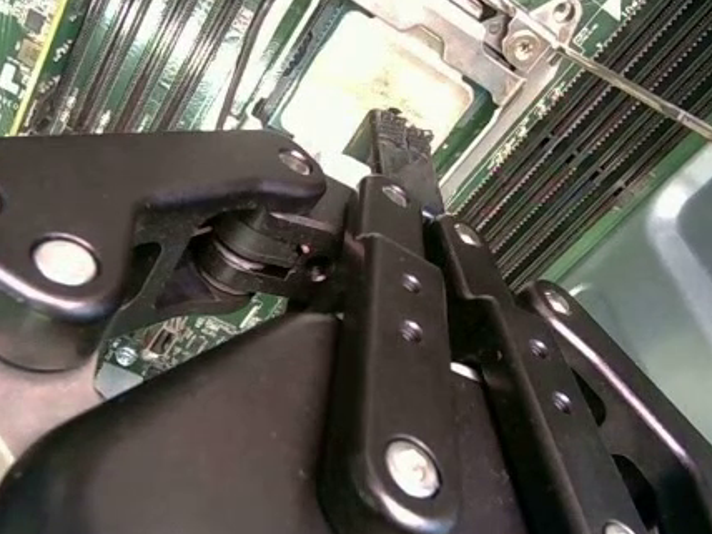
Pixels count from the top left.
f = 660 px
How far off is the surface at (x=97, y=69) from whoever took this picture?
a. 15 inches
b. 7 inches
b.
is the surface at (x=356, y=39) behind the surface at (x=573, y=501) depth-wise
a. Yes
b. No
a.
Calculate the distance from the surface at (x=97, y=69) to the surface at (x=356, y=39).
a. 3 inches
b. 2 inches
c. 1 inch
a.
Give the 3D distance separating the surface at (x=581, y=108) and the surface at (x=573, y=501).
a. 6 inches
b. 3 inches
a.
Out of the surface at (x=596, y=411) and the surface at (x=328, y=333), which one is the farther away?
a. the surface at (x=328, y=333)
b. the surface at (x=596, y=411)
b.
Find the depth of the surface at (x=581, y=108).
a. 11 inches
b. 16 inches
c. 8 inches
c.
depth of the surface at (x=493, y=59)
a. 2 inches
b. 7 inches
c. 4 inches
b.
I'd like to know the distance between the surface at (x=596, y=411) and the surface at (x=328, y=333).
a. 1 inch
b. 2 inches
b.
